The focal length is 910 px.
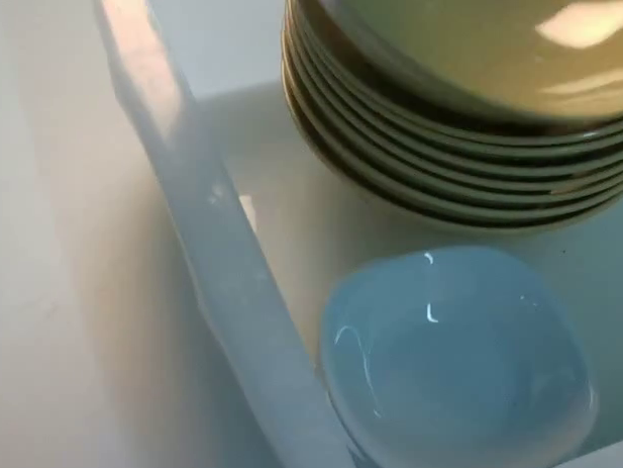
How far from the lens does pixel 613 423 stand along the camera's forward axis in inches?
19.42

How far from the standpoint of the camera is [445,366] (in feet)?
1.498

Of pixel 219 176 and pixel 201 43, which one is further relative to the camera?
pixel 201 43

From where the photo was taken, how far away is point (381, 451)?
16.59 inches

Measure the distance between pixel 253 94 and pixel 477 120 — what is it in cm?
26.0

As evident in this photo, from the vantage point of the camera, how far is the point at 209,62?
0.641m

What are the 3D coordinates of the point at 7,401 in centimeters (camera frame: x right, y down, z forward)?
(-16.3, 9.0, 49.7)

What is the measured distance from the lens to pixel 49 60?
0.663 metres

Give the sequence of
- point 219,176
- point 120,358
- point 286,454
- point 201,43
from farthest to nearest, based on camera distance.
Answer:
1. point 201,43
2. point 120,358
3. point 219,176
4. point 286,454

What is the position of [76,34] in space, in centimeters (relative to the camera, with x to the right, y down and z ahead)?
(-16.8, -14.2, 68.0)

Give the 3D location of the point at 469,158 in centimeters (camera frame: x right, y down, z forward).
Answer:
(7.2, -3.5, 41.8)

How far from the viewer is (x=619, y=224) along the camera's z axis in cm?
57.9

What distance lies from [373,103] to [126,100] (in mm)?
122

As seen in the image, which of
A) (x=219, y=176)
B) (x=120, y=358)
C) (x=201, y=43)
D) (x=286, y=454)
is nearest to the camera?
(x=286, y=454)

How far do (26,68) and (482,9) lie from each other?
1.084 feet

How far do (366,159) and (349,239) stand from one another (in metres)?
0.110

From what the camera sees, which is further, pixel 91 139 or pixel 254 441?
pixel 91 139

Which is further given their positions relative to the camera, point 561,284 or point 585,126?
point 561,284

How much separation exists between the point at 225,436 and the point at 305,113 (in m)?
0.176

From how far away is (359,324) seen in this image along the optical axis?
0.459 meters

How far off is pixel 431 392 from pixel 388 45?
169 millimetres

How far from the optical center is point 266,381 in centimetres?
34.1

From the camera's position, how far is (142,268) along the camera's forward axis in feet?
1.814
